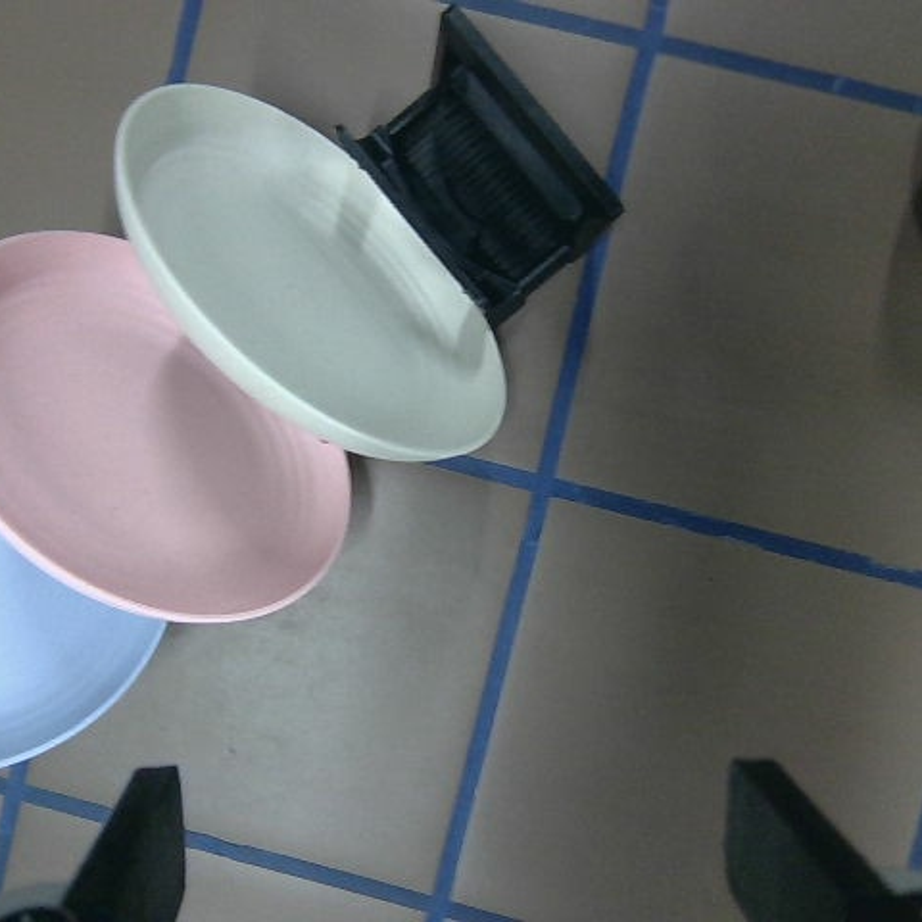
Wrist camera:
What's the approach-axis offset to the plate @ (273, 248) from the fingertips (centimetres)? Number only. 26.5
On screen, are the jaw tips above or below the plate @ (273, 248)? below
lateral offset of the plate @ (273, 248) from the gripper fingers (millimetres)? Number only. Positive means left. 63
